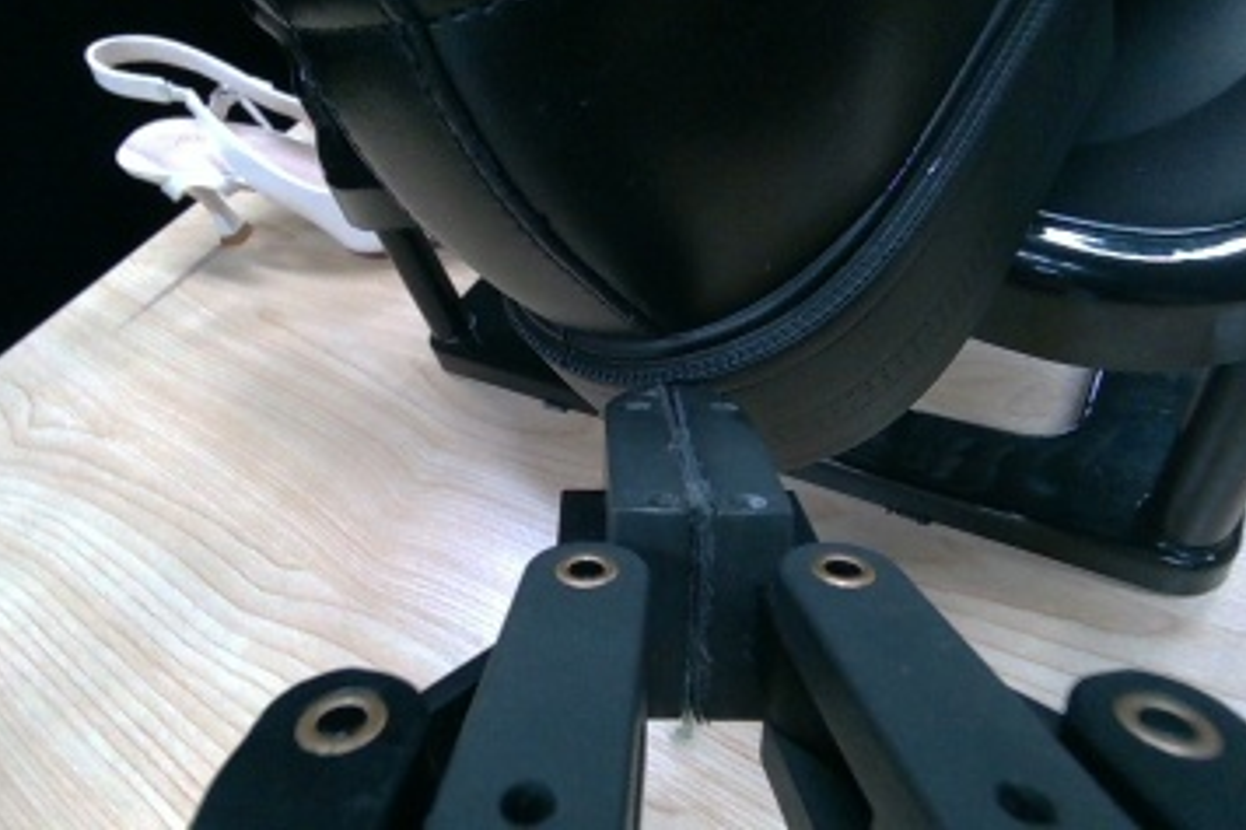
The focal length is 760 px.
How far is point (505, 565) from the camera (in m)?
0.245
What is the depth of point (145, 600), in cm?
28.0
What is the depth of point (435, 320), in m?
0.300
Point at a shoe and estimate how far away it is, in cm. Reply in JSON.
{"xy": [208, 155], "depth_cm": 39.3}
